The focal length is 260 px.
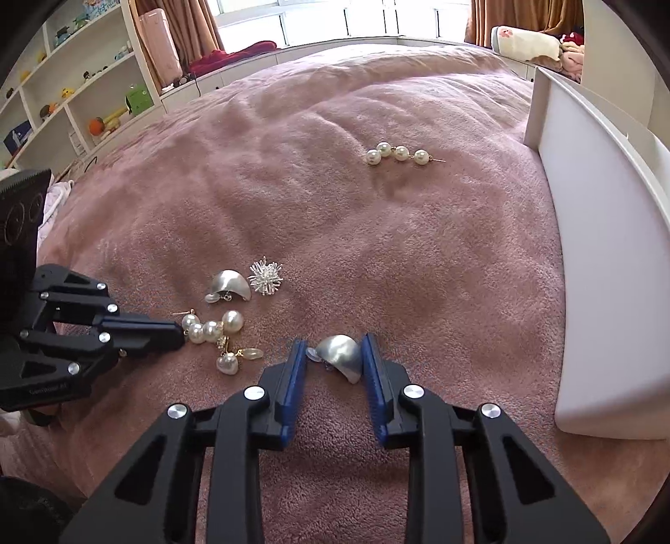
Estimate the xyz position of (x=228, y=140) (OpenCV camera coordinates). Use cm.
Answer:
(-11.2, -14.5, 22.7)

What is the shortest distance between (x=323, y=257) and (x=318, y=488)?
11.8 centimetres

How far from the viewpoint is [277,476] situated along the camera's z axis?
3.47 inches

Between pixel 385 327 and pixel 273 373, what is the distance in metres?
0.055

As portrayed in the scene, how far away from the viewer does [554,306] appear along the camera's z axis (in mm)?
106

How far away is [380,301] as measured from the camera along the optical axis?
0.124 meters

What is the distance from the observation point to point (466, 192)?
0.152 meters

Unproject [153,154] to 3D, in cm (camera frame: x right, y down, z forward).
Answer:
(-22.2, -15.2, 23.0)

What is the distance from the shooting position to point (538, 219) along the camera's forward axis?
137 millimetres

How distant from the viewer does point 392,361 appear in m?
0.100

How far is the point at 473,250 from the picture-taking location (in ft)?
0.425

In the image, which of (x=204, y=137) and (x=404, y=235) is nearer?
(x=404, y=235)

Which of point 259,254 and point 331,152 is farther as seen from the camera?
point 331,152

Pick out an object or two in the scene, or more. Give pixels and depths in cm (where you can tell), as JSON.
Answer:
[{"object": "spiky silver stud", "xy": [265, 275], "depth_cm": 14.2}, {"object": "silver shell earring", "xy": [341, 351], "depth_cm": 11.0}, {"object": "pearl drop earring", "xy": [228, 362], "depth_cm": 11.5}, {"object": "white tray", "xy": [603, 234]}]

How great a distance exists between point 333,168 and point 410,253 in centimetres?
9.0

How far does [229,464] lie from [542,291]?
163mm

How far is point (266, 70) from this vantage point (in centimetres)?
68.9

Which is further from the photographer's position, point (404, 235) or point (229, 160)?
point (229, 160)
